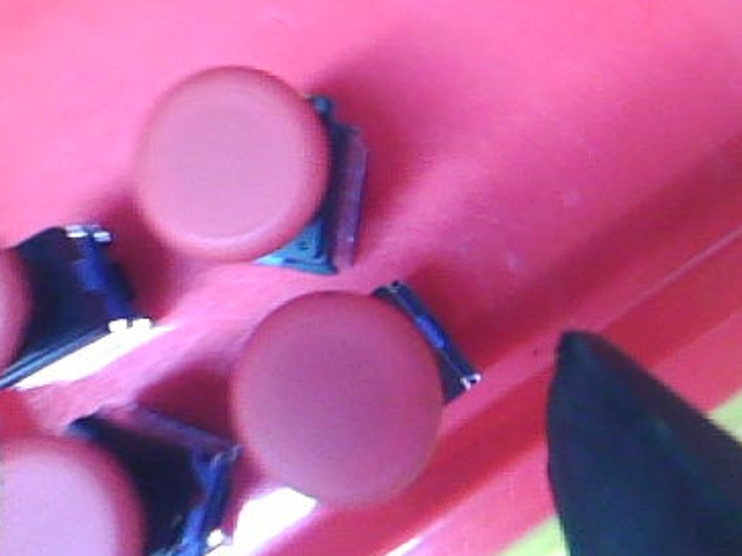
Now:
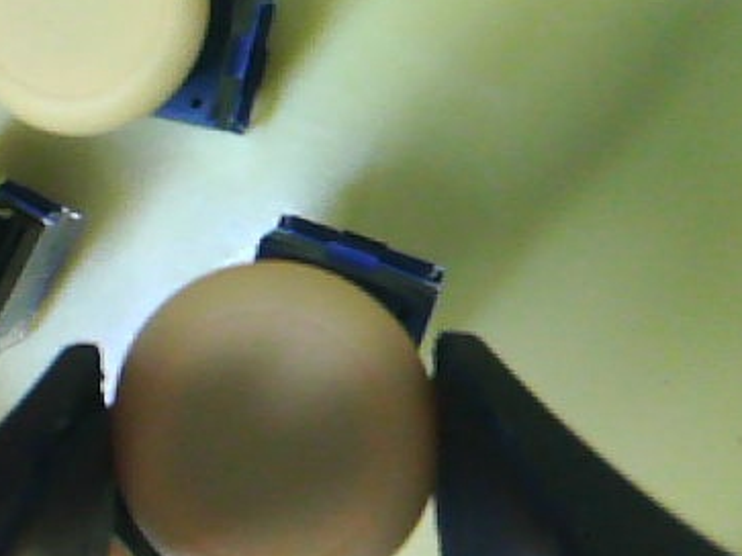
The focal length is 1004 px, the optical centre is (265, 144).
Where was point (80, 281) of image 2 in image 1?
out of view
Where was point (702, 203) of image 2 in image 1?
out of view
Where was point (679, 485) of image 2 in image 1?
out of view
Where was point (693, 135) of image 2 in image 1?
out of view
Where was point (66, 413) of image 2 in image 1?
on the gripper
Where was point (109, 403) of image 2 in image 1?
on the gripper
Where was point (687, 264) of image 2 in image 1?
out of view
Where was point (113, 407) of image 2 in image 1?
on the gripper
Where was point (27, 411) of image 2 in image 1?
on the gripper
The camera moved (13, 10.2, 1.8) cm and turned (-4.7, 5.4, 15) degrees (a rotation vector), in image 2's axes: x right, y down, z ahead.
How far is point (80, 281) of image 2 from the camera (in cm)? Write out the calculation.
In image 1: out of view, so can't triangulate
Estimated depth ~ 23.0 cm
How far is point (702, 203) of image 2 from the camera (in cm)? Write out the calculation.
In image 1: out of view, so can't triangulate
Estimated depth ~ 21.0 cm
